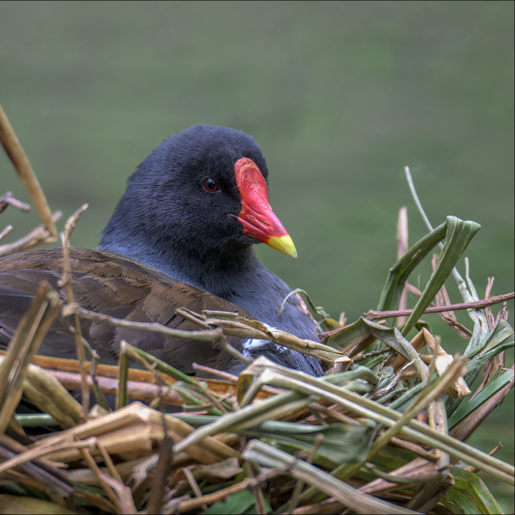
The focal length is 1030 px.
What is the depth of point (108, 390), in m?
0.41
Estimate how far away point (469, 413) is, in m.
0.45
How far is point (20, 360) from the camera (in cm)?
37.4
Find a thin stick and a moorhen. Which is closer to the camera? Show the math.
Thin stick: at (75, 316), depth ≈ 38.2 cm
Moorhen: at (122, 275), depth ≈ 48.7 cm
Compare the depths: 38.2 < 48.7
Closer to the camera: thin stick
